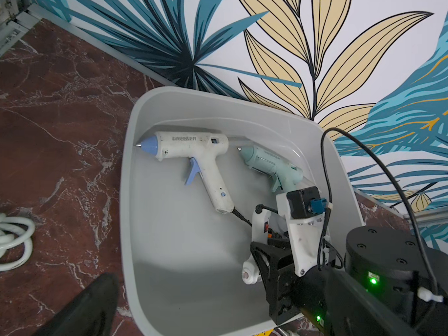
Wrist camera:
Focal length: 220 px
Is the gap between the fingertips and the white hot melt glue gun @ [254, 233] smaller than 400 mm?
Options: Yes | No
Yes
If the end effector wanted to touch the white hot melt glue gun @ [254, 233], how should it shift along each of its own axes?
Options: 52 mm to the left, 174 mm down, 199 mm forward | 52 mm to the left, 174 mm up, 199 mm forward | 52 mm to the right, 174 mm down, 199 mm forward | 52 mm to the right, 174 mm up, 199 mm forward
52 mm to the right, 174 mm down, 199 mm forward
